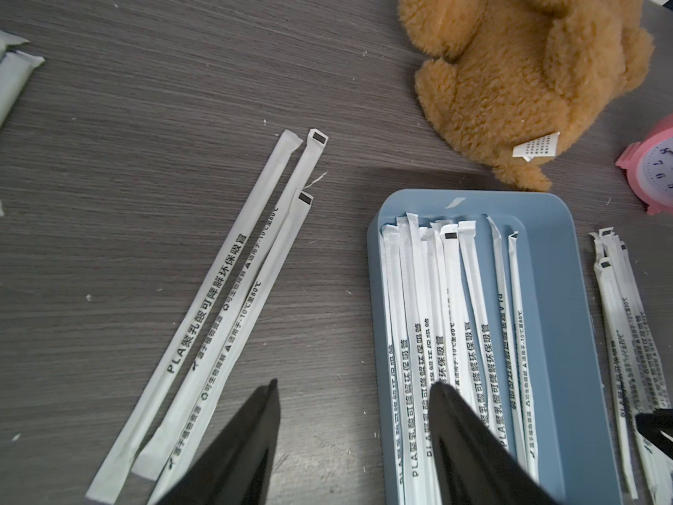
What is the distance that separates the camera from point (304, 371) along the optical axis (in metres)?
0.204

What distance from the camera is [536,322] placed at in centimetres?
25.0

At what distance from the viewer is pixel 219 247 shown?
7.90 inches

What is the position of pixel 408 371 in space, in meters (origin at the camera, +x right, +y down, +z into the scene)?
(0.054, 0.083, 0.210)

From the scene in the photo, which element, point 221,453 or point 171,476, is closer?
point 221,453

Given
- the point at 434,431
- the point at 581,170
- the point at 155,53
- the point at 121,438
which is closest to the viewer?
the point at 434,431

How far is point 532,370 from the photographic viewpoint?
247mm

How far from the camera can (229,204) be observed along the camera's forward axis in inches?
8.11

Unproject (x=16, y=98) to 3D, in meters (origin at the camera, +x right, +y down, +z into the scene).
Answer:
(-0.198, -0.089, 0.181)

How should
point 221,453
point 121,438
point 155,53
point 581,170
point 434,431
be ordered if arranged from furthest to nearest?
point 581,170 → point 155,53 → point 121,438 → point 434,431 → point 221,453

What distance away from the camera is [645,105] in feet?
1.187

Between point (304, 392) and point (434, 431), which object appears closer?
point (434, 431)

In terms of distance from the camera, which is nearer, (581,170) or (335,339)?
(335,339)

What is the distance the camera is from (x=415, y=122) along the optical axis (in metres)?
0.257

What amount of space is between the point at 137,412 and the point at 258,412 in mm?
144

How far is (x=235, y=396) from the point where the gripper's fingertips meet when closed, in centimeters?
12.5

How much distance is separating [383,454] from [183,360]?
15.1 cm

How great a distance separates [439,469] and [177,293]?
17.5 centimetres

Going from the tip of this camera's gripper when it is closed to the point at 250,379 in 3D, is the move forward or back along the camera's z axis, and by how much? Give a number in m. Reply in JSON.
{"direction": "forward", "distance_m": 0.098}

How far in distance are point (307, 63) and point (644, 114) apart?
458 millimetres

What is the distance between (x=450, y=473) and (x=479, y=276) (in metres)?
0.188

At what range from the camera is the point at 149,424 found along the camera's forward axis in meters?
0.177

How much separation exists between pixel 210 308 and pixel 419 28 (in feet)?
0.842

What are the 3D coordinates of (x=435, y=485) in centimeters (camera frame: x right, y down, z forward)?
(7.1, 15.6, 20.4)

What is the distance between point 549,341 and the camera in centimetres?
24.4

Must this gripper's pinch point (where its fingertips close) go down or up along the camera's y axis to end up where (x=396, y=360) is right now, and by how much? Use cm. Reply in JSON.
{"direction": "down", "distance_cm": 2.7}

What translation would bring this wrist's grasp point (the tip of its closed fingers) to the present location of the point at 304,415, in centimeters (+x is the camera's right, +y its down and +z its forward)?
(-2.6, 5.8, 10.4)
